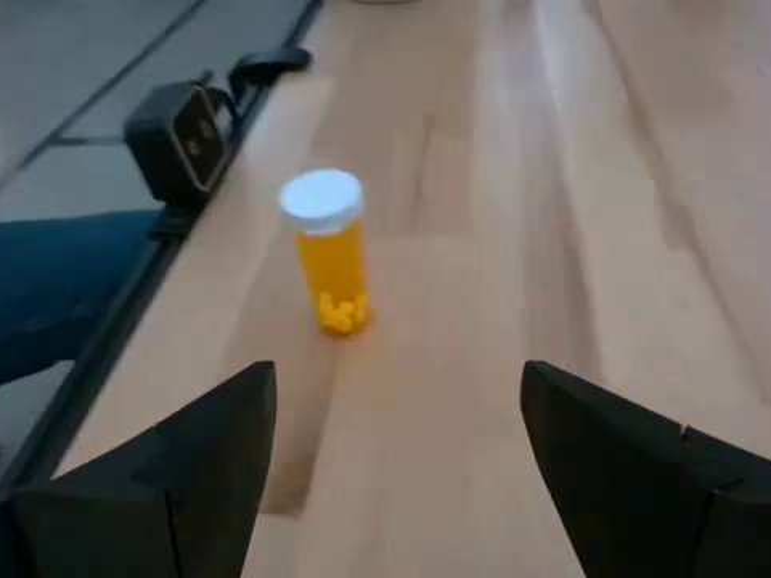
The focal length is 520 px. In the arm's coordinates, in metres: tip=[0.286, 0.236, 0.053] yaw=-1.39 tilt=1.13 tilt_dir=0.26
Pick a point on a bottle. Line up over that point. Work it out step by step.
Bottle: at (322, 198)
Spot straight below the gripper: (420, 504)
Error right in the picture ≈ -0.020 m
Error up in the picture ≈ 0.074 m
Picture right, in the arm's axes = (cos(yaw), sin(yaw)) = (cos(-1.39), sin(-1.39)) = (0.180, -0.984)
Picture up, in the arm's axes = (-sin(yaw), cos(yaw)) = (0.984, 0.180)
Move = error right · picture right + error up · picture up = -0.020 · (0.180, -0.984) + 0.074 · (0.984, 0.180) = (0.069, 0.033) m
Target = tip + move = (0.286, 0.236) + (0.069, 0.033) = (0.355, 0.269) m
Distance to move = √(0.069² + 0.033²) = 0.076 m
Lined up already (within 0.02 m)? 0.076 ≥ 0.02, so no
